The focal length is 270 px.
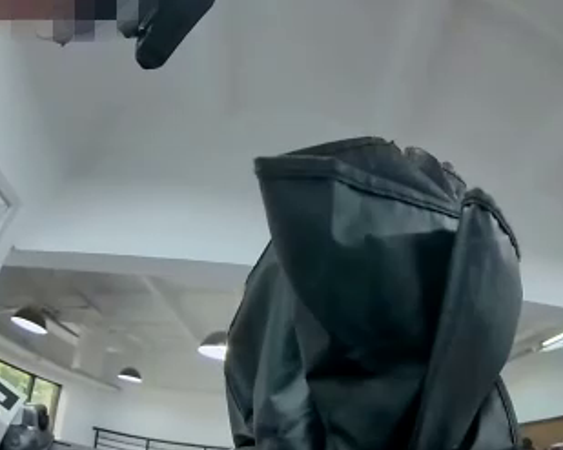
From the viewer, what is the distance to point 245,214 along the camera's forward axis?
5.451ft

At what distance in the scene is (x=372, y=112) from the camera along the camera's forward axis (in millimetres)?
2219

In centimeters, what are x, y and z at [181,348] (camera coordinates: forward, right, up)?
(567.5, -229.3, -253.4)

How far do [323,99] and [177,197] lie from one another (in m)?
1.341

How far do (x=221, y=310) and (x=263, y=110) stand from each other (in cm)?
350.3

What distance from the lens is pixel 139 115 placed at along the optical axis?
7.528 feet

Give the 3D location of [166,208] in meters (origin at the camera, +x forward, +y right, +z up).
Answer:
(1.713, -0.682, 0.114)

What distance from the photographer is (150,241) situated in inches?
61.12

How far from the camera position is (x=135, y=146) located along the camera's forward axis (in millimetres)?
2152

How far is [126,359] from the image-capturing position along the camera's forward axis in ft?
18.177

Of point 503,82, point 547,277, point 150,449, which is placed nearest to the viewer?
point 547,277

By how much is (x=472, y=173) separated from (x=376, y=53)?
1323 millimetres

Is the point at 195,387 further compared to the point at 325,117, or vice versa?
the point at 195,387

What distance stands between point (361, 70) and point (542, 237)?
2.041 m

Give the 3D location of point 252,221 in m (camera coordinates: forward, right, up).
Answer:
(1.620, -0.163, 0.022)

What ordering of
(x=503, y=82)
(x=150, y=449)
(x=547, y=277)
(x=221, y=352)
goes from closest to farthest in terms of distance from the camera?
1. (x=547, y=277)
2. (x=503, y=82)
3. (x=221, y=352)
4. (x=150, y=449)

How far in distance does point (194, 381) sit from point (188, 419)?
0.846 meters

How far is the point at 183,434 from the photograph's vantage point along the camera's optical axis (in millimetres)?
4799

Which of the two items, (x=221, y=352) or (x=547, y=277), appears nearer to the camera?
(x=547, y=277)

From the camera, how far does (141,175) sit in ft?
6.331

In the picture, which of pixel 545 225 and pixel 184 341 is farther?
pixel 184 341

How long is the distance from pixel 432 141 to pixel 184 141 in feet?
6.590

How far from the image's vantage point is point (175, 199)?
1764mm
